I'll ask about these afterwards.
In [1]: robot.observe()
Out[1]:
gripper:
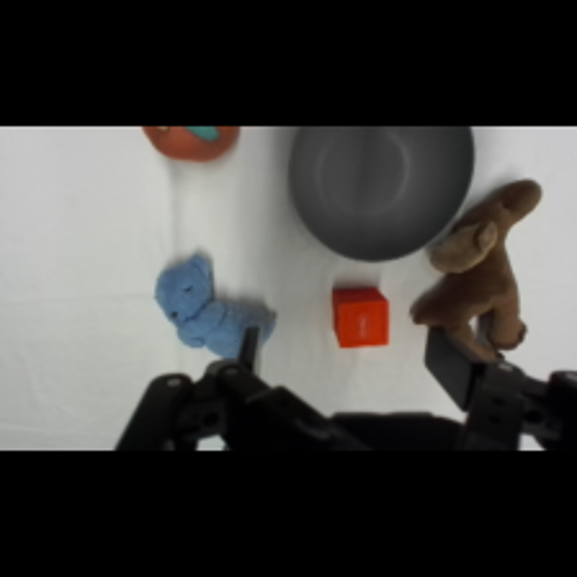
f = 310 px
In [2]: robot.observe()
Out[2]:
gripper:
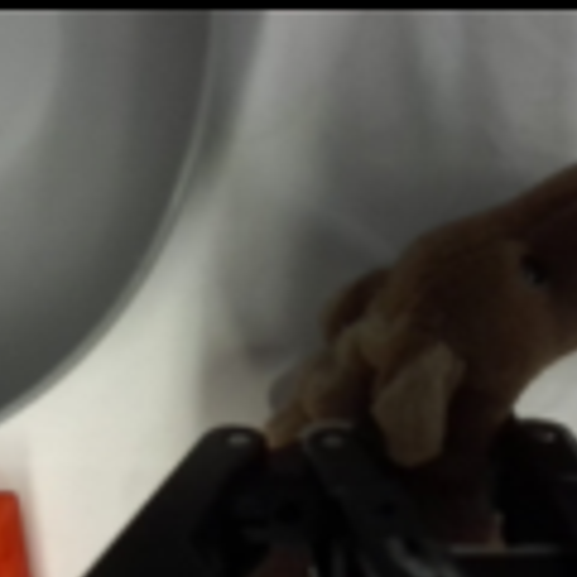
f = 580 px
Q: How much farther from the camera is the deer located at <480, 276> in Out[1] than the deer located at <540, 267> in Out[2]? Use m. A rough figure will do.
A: 0.23 m
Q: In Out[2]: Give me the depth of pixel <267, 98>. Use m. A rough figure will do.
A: About 0.15 m
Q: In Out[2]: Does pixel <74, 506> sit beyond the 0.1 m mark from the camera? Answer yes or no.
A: Yes
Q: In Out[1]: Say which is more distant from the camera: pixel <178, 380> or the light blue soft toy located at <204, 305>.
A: The light blue soft toy located at <204, 305>
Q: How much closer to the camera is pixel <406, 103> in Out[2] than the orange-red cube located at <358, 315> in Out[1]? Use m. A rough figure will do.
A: 0.21 m
